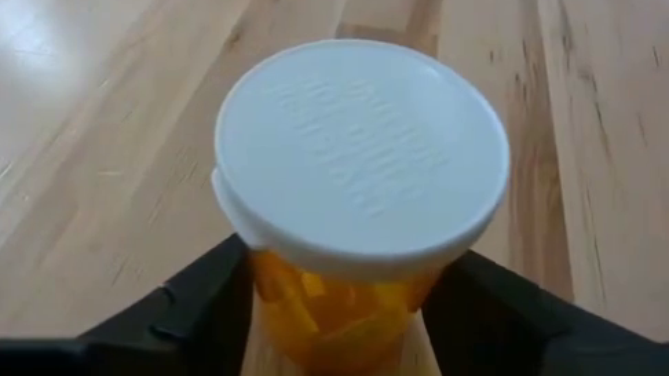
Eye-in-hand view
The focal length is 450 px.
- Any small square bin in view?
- Nope
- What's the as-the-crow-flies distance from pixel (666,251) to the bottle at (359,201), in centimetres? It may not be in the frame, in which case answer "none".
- About 11.9 centimetres
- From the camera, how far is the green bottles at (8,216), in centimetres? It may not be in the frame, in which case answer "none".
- none
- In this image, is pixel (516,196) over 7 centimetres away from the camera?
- Yep
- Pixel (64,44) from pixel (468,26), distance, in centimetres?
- About 17.2 centimetres
